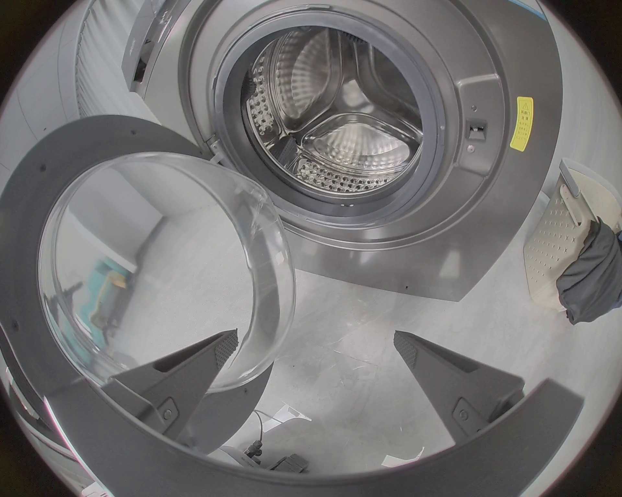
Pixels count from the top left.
- I'd like to know which is nearer the camera: the bare drum at (337, 122) or the spot at pixel (159, 304).
A. the spot at pixel (159, 304)
B. the bare drum at (337, 122)
- B. the bare drum at (337, 122)
- closest to cam between the spot at pixel (335, 174) and the spot at pixel (323, 230)?
A. the spot at pixel (335, 174)
B. the spot at pixel (323, 230)
- B. the spot at pixel (323, 230)
- The spot at pixel (387, 278) closer than the spot at pixel (289, 197)?
A. Yes
B. No
- B. No
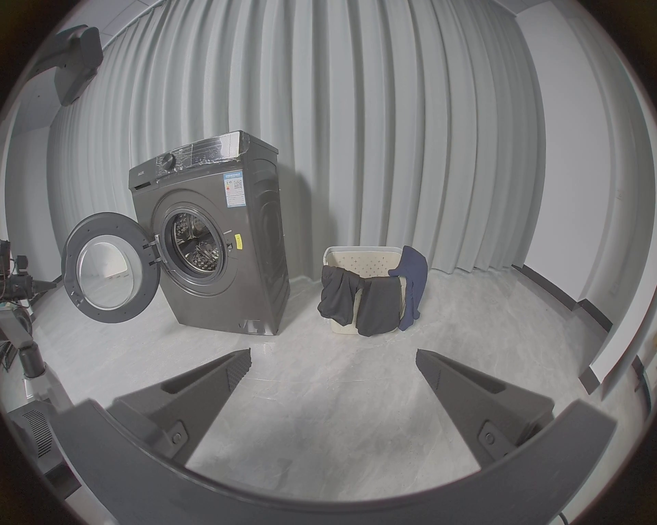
- I'd like to know which is nearer the camera: the spot at pixel (288, 243) or the spot at pixel (266, 392).
A. the spot at pixel (288, 243)
B. the spot at pixel (266, 392)
- B. the spot at pixel (266, 392)
- closest to cam between the spot at pixel (429, 156) and the spot at pixel (230, 201)?
A. the spot at pixel (230, 201)
B. the spot at pixel (429, 156)
- A. the spot at pixel (230, 201)
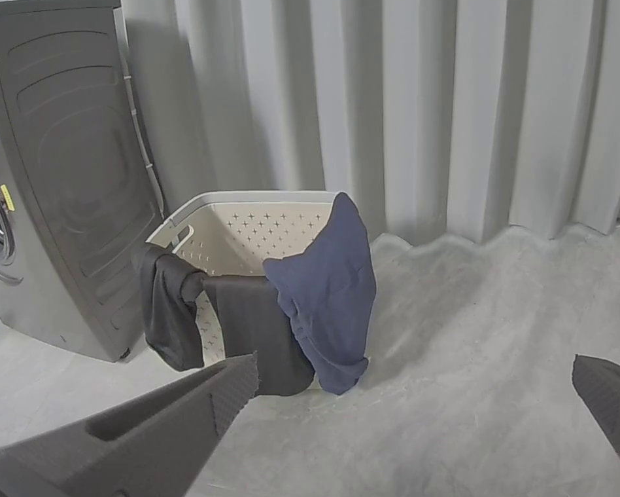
- I'd like to know which is nearer the camera: the spot at pixel (489, 396) or the spot at pixel (139, 332).
A. the spot at pixel (139, 332)
B. the spot at pixel (489, 396)
- B. the spot at pixel (489, 396)
- closest to cam between the spot at pixel (374, 486) and the spot at pixel (223, 223)?
A. the spot at pixel (374, 486)
B. the spot at pixel (223, 223)
- A. the spot at pixel (374, 486)
